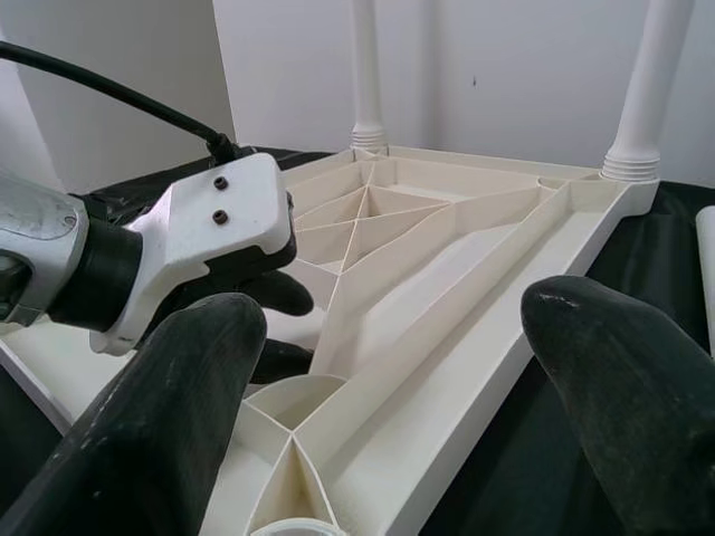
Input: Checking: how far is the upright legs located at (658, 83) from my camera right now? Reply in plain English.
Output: The image puts the upright legs located at (658, 83) at a depth of 36.9 cm.
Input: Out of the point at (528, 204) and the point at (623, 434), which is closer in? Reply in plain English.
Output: Depth-wise, of the point at (528, 204) and the point at (623, 434), the nearer is the point at (623, 434).
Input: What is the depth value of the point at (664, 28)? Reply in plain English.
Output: Measured from the camera, the point at (664, 28) is 35.7 cm away.
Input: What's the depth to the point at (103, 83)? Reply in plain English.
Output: The distance between the lens and the point at (103, 83) is 16.1 cm.
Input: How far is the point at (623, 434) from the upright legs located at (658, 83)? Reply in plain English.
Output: The point at (623, 434) and the upright legs located at (658, 83) sit about 40.7 cm from each other.
